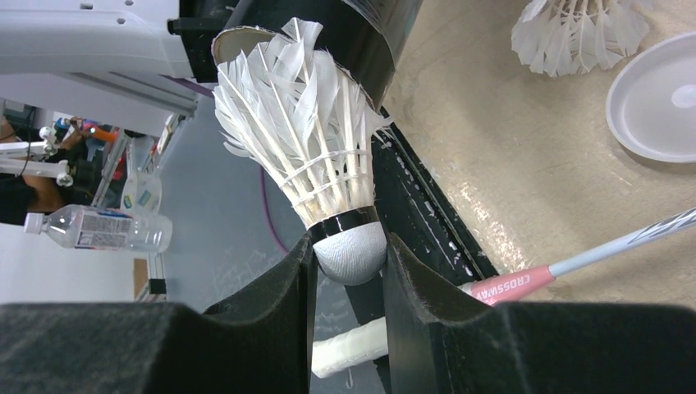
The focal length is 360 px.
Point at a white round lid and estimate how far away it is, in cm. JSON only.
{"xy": [651, 100], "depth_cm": 18.9}
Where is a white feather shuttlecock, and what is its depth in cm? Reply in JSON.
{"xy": [574, 34], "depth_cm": 21.9}
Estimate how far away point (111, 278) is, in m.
2.399
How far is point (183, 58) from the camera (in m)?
0.300
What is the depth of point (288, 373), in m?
0.069
